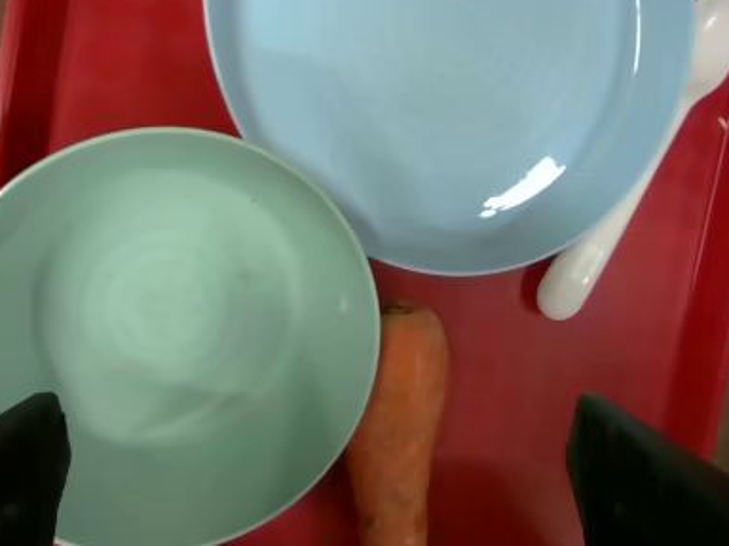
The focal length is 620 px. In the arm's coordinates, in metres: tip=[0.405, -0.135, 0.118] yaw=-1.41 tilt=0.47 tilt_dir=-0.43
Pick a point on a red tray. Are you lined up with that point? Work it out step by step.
Red tray: pixel (105, 71)
Where the gripper would land: (223, 280)
Gap right in the image ≈ -0.038 m
Gap up in the image ≈ 0.069 m
Image right, in the arm's axes = (cos(yaw), sin(yaw)) = (cos(-1.41), sin(-1.41)) = (0.160, -0.987)
Image up, in the arm's axes = (-sin(yaw), cos(yaw)) = (0.987, 0.160)
Move = gap right * image right + gap up * image up = -0.038 * (0.160, -0.987) + 0.069 * (0.987, 0.160) = (0.062, 0.049) m
Target = tip + move = (0.405, -0.135) + (0.062, 0.049) = (0.467, -0.086) m
Length of the move = sqrt(0.062^2 + 0.049^2) = 0.079 m
Lined up (within 0.02 m)? 0.079 >= 0.02, so no
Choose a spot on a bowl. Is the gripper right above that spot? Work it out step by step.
Bowl: pixel (156, 292)
Where the gripper would land: (223, 280)
Gap right in the image ≈ -0.023 m
Gap up in the image ≈ -0.003 m
Image right, in the arm's axes = (cos(yaw), sin(yaw)) = (cos(-1.41), sin(-1.41)) = (0.160, -0.987)
Image up, in the arm's axes = (-sin(yaw), cos(yaw)) = (0.987, 0.160)
Move = gap right * image right + gap up * image up = -0.023 * (0.160, -0.987) + (-0.003) * (0.987, 0.160) = (-0.007, 0.022) m
Target = tip + move = (0.405, -0.135) + (-0.007, 0.022) = (0.398, -0.113) m
Length of the move = sqrt((-0.007)^2 + 0.022^2) = 0.023 m
Lined up (within 0.02 m)? 0.023 >= 0.02, so no
